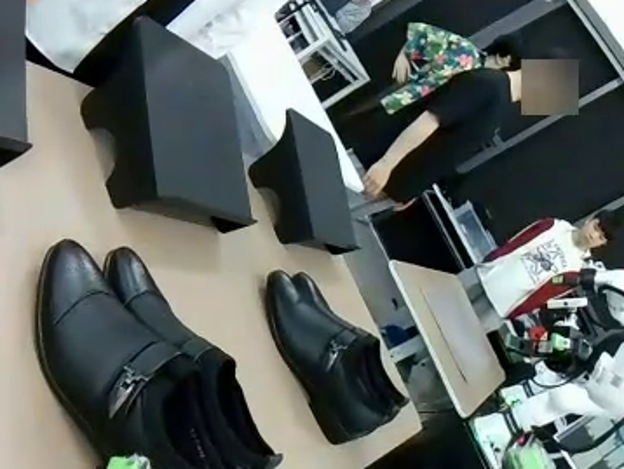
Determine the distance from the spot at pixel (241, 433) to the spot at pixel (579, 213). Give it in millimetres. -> About 4496 mm apart.
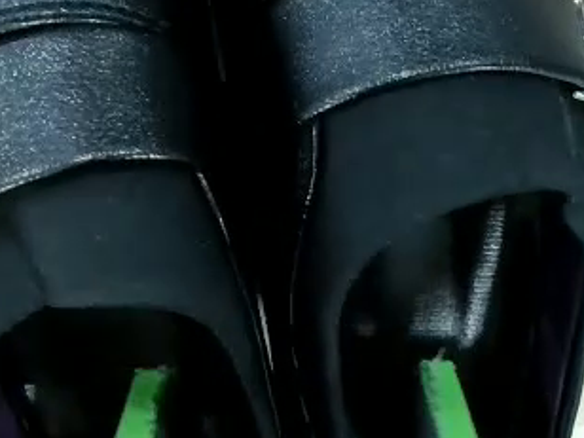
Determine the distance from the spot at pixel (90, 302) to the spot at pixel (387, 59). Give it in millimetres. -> About 55 mm apart.
